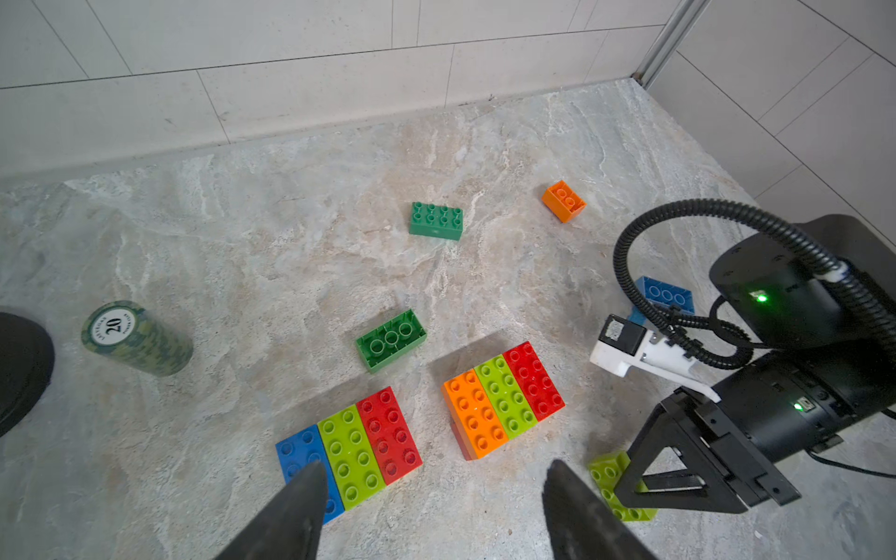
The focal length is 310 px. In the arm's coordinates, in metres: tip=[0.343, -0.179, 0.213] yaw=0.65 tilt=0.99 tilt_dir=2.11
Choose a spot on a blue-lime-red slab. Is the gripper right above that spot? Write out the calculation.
Blue-lime-red slab: at (349, 450)
Going straight down, the gripper lands at: (401, 477)
Gap right in the picture ~ -0.041 m
Gap up in the picture ~ 0.017 m
Picture right, in the arm's axes = (cos(yaw), sin(yaw)) = (cos(0.65), sin(0.65)) = (0.796, 0.605)
Picture up, in the arm's axes = (-sin(yaw), cos(yaw)) = (-0.605, 0.796)
Move = gap right * picture right + gap up * picture up = -0.041 * (0.796, 0.605) + 0.017 * (-0.605, 0.796) = (-0.043, -0.011) m
Goal = tip + move = (0.343, -0.179) + (-0.043, -0.011) = (0.300, -0.190) m
Length of the move = sqrt((-0.043)**2 + (-0.011)**2) = 0.044 m
Lined up (within 0.02 m)? 0.044 >= 0.02, so no
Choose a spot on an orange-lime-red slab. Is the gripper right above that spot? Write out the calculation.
Orange-lime-red slab: at (504, 399)
Going straight down, the gripper lands at: (401, 477)
Gap right in the picture ~ 0.085 m
Gap up in the picture ~ 0.054 m
Picture right, in the arm's axes = (cos(yaw), sin(yaw)) = (cos(0.65), sin(0.65)) = (0.796, 0.605)
Picture up, in the arm's axes = (-sin(yaw), cos(yaw)) = (-0.605, 0.796)
Move = gap right * picture right + gap up * picture up = 0.085 * (0.796, 0.605) + 0.054 * (-0.605, 0.796) = (0.035, 0.094) m
Goal = tip + move = (0.343, -0.179) + (0.035, 0.094) = (0.378, -0.085) m
Length of the move = sqrt(0.035**2 + 0.094**2) = 0.100 m
Lined up (within 0.02 m)? 0.100 >= 0.02, so no
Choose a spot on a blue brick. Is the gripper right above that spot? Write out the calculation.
Blue brick: at (663, 294)
Going straight down, the gripper lands at: (401, 477)
Gap right in the picture ~ 0.307 m
Gap up in the picture ~ 0.180 m
Picture right, in the arm's axes = (cos(yaw), sin(yaw)) = (cos(0.65), sin(0.65)) = (0.796, 0.605)
Picture up, in the arm's axes = (-sin(yaw), cos(yaw)) = (-0.605, 0.796)
Move = gap right * picture right + gap up * picture up = 0.307 * (0.796, 0.605) + 0.180 * (-0.605, 0.796) = (0.135, 0.329) m
Goal = tip + move = (0.343, -0.179) + (0.135, 0.329) = (0.478, 0.150) m
Length of the move = sqrt(0.135**2 + 0.329**2) = 0.356 m
Lined up (within 0.02 m)? 0.356 >= 0.02, so no
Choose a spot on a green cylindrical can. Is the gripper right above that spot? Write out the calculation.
Green cylindrical can: at (136, 339)
Going straight down, the gripper lands at: (401, 477)
Gap right in the picture ~ -0.197 m
Gap up in the picture ~ 0.082 m
Picture right, in the arm's axes = (cos(yaw), sin(yaw)) = (cos(0.65), sin(0.65)) = (0.796, 0.605)
Picture up, in the arm's axes = (-sin(yaw), cos(yaw)) = (-0.605, 0.796)
Move = gap right * picture right + gap up * picture up = -0.197 * (0.796, 0.605) + 0.082 * (-0.605, 0.796) = (-0.206, -0.054) m
Goal = tip + move = (0.343, -0.179) + (-0.206, -0.054) = (0.137, -0.233) m
Length of the move = sqrt((-0.206)**2 + (-0.054)**2) = 0.213 m
Lined up (within 0.02 m)? 0.213 >= 0.02, so no
